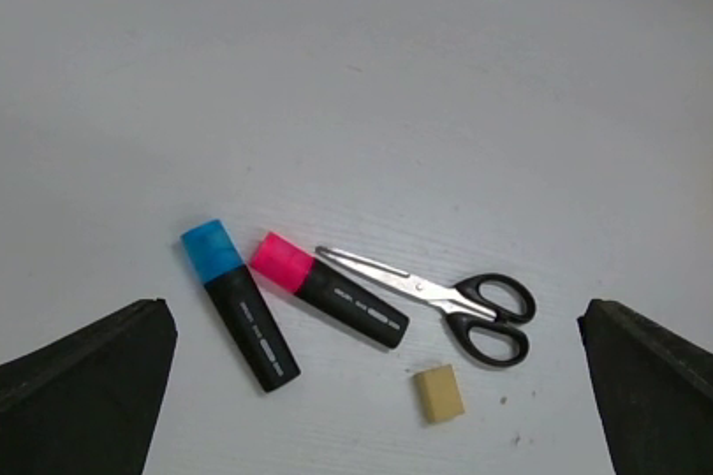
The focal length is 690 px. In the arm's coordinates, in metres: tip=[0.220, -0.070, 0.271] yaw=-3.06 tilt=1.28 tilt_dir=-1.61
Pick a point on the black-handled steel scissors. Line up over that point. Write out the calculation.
Black-handled steel scissors: at (444, 305)
Spot straight below the gripper: (215, 429)
Error right in the image ≈ 0.140 m
Error up in the image ≈ 0.084 m
Image right, in the arm's axes = (cos(yaw), sin(yaw)) = (cos(-3.06), sin(-3.06)) = (-0.997, -0.082)
Image up, in the arm's axes = (-sin(yaw), cos(yaw)) = (0.082, -0.997)
Move = error right × image right + error up × image up = 0.140 × (-0.997, -0.082) + 0.084 × (0.082, -0.997) = (-0.133, -0.095) m
Goal = tip + move = (0.220, -0.070) + (-0.133, -0.095) = (0.087, -0.165) m
Distance to move = √((-0.133)² + (-0.095)²) = 0.163 m
Lined up before the move (within 0.02 m)? 0.163 ≥ 0.02, so no
